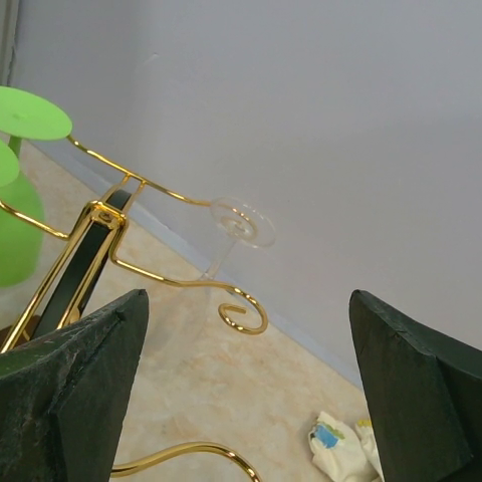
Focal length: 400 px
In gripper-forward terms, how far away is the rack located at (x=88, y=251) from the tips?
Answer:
Approx. 5.0 cm.
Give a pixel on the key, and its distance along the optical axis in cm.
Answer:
I can't answer that: there isn't a key in the photo.
